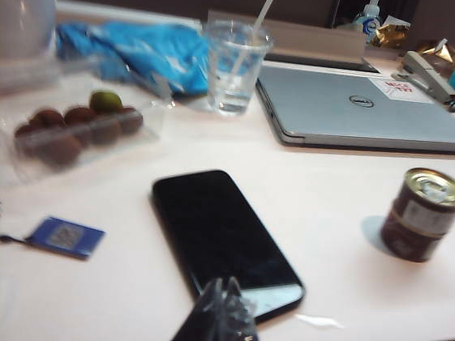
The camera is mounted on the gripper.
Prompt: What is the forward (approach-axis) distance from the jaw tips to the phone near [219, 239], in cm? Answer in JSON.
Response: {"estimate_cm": 17.2}

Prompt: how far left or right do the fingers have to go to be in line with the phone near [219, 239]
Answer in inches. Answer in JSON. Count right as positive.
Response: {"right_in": -1.1}

